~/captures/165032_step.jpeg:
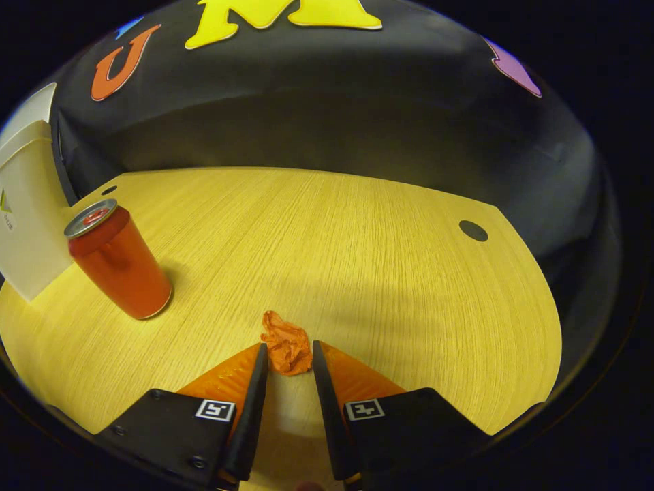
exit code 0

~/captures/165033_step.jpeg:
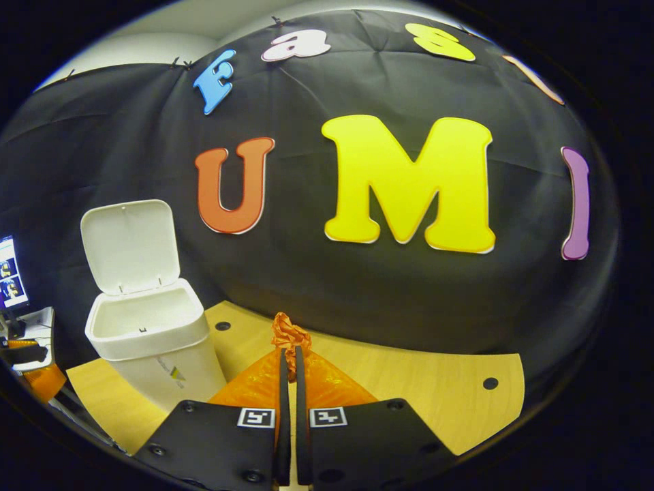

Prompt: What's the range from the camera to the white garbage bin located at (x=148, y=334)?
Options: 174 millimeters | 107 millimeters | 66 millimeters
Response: 174 millimeters

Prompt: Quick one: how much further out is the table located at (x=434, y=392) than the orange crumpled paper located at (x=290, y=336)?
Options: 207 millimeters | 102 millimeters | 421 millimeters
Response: 207 millimeters

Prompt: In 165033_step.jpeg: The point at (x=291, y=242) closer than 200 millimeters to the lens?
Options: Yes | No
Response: No

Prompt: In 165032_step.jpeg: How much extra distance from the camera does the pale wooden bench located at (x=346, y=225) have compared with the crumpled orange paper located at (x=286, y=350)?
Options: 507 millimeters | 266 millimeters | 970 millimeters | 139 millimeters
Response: 139 millimeters

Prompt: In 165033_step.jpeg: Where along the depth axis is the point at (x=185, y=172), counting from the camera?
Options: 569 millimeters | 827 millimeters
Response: 569 millimeters

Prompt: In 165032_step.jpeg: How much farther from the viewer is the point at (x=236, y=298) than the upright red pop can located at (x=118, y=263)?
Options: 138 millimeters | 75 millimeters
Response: 75 millimeters

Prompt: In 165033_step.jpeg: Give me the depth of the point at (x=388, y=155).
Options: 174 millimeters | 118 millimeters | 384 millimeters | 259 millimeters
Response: 384 millimeters

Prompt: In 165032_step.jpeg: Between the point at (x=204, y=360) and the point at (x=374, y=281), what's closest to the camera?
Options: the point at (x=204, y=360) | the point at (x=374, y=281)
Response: the point at (x=204, y=360)

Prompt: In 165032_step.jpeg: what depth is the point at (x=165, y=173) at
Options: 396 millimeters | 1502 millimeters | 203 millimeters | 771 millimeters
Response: 396 millimeters

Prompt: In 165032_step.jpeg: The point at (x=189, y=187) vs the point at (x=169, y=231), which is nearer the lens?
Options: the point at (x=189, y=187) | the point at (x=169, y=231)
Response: the point at (x=169, y=231)

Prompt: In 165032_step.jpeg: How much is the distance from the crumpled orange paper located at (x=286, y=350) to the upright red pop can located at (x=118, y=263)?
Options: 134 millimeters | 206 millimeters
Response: 134 millimeters

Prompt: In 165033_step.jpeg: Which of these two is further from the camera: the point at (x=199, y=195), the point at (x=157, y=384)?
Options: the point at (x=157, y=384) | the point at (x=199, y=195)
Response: the point at (x=199, y=195)

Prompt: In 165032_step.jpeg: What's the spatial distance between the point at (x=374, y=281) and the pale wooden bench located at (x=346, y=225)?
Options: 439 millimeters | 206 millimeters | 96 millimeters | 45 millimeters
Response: 96 millimeters

